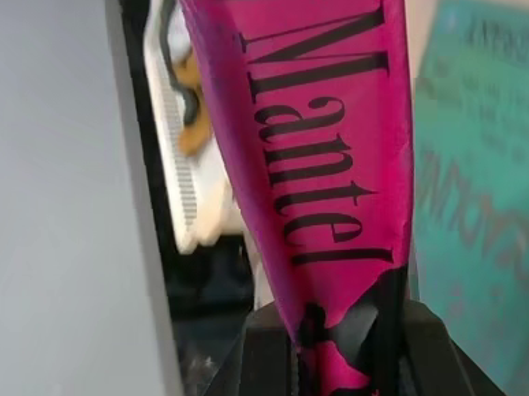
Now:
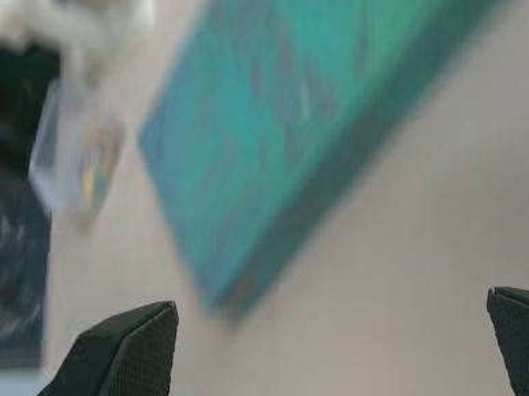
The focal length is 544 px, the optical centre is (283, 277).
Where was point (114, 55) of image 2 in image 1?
hidden
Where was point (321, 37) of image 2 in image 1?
[519, 192]
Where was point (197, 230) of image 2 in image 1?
hidden
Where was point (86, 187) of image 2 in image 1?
hidden
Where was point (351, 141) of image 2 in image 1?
out of view
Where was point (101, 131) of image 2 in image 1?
hidden
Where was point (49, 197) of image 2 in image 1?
hidden
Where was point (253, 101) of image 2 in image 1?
[468, 252]
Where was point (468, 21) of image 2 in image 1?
out of view
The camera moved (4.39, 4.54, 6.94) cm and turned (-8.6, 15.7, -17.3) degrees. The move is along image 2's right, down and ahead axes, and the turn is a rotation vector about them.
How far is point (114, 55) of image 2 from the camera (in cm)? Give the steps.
Match in image 1: hidden, so can't triangulate
Depth by eye ~ 49.7 cm
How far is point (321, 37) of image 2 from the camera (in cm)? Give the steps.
Match in image 1: (519, 192)
Lens distortion: small
Without the rotation = (519, 192) rotated by (8.6, -15.7, 17.3) degrees = (388, 166)
Parallax in y = 166 - 37 = 129 px
Pixels from centre = 166 - 277 = -111 px
Depth = (focal length * move down - pixels from centre * move ahead) / parallax = (544 * 4.54 - (-111) * 6.94) / 129 = (2469.76 - (-770.34)) / 129 = 3240.1 / 129 = 25.1 cm
